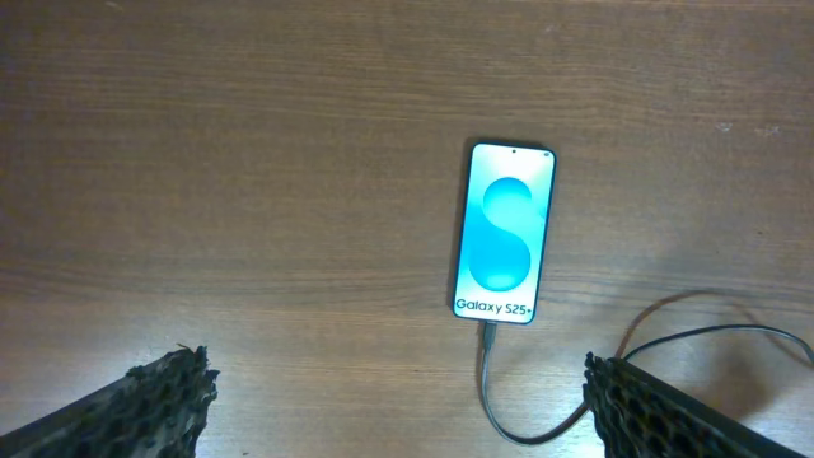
the phone grip opening: 0.074 m
longest side of the phone: 0.159 m
